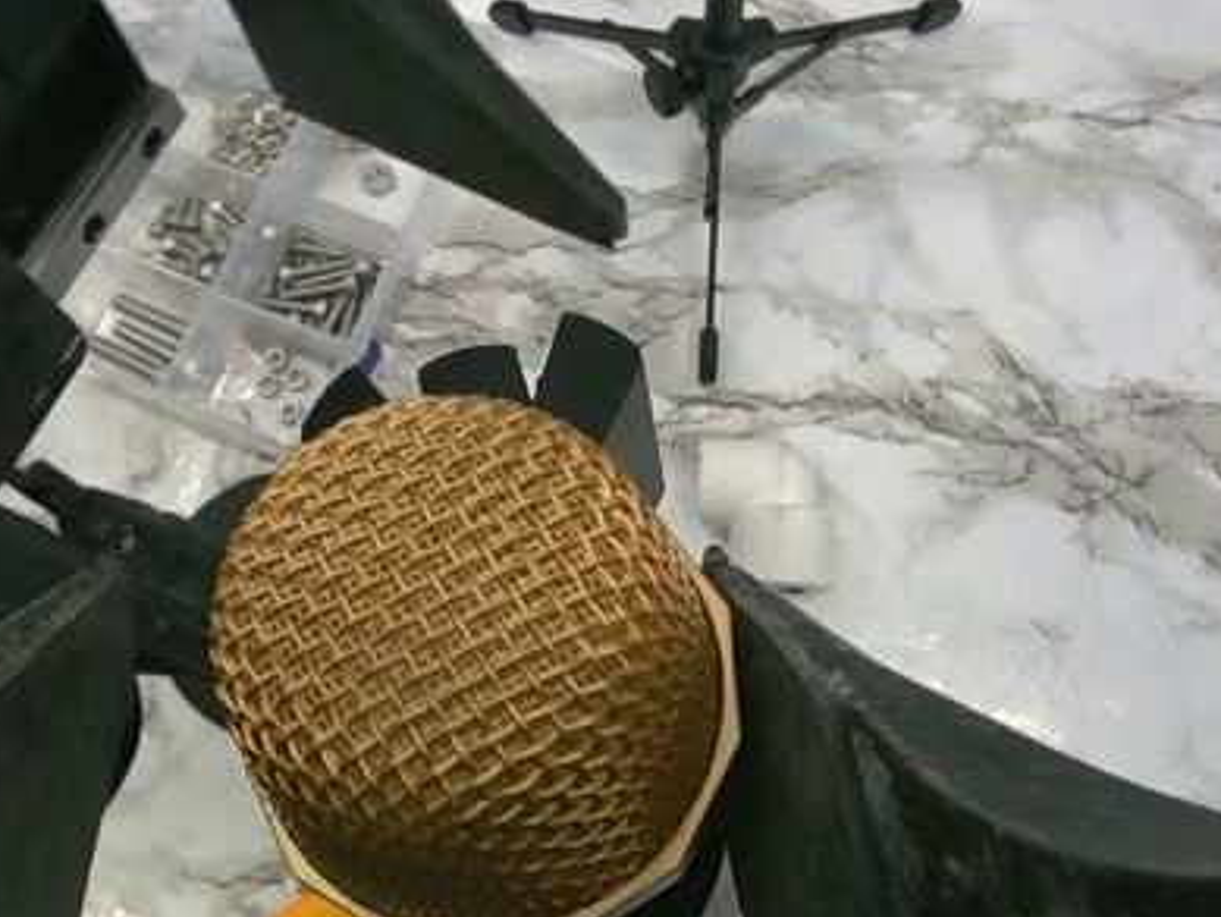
The real width of the gold-headed microphone near x=469, y=642 is roughly 0.050 m.
Measured from the camera, the farther of the small tripod near x=698, y=64 and the gold-headed microphone near x=469, y=642 is the small tripod.
